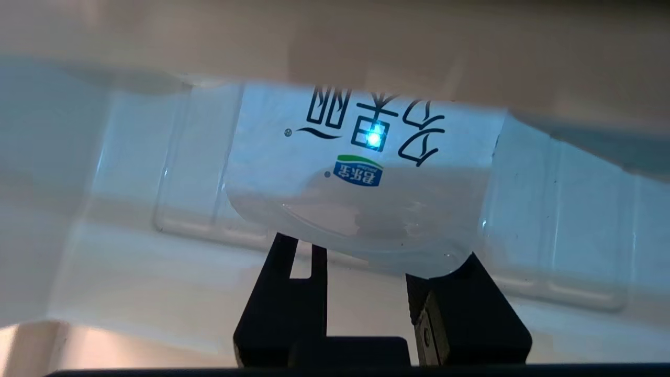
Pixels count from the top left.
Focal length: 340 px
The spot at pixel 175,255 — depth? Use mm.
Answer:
about 211 millimetres
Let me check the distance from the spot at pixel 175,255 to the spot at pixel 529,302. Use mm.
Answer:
about 212 millimetres
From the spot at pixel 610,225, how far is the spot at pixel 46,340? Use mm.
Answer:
about 346 millimetres
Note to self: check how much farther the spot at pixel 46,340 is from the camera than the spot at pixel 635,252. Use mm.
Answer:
about 32 millimetres
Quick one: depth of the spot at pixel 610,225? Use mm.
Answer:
about 187 millimetres
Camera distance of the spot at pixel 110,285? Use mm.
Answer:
about 214 millimetres
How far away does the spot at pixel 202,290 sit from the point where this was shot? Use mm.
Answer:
about 207 millimetres
